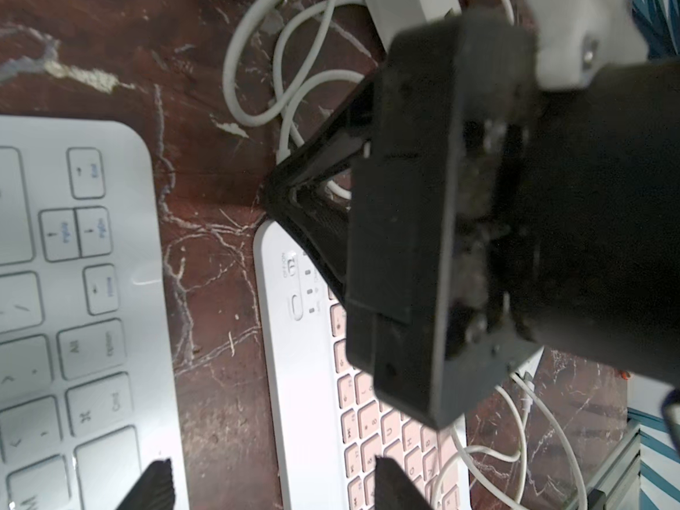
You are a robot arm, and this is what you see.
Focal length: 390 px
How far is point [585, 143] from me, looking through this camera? 0.075 m
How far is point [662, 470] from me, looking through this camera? 0.665 m
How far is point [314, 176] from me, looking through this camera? 0.142 m
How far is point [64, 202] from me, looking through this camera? 0.101 m
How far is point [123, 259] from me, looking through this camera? 0.114 m
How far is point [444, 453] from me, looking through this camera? 0.259 m
